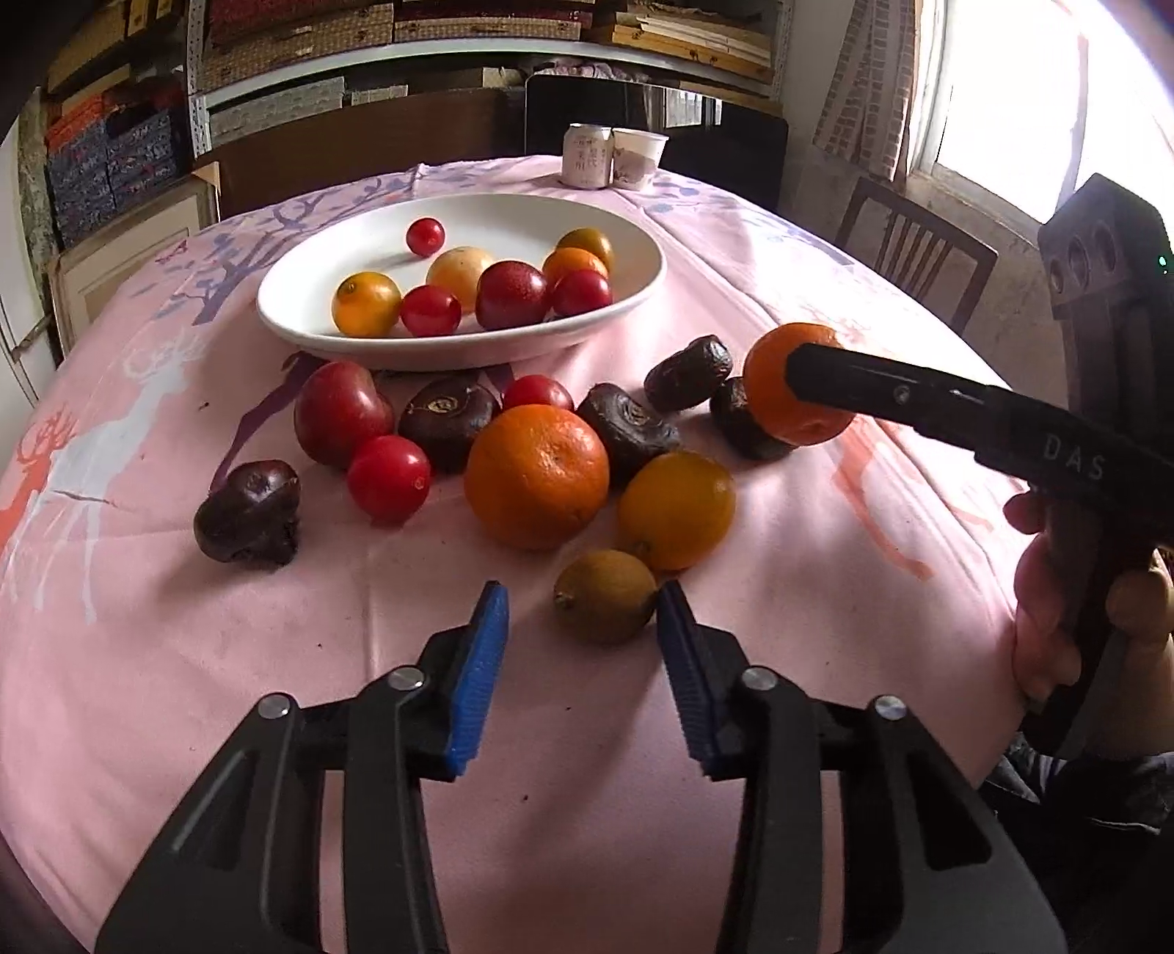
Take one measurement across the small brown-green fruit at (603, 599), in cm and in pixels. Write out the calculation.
Real size ≈ 2.7 cm
Opposite edges: (593, 644), (615, 549)
Size in pixels = √((615 − 593)² + (644 − 549)²) = 98 px
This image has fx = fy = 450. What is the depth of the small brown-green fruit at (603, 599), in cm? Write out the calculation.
Distance from the camera = focal length × real size / size in pixels = 450 × 2.7 / 98 = 12.4 cm
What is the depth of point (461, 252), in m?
0.220
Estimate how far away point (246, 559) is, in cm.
12.1
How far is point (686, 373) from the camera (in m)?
0.182
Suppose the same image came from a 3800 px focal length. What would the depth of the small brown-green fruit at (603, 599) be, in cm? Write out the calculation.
Distance from the camera = focal length × real size / size in pixels = 3800 × 2.7 / 98 = 104.7 cm
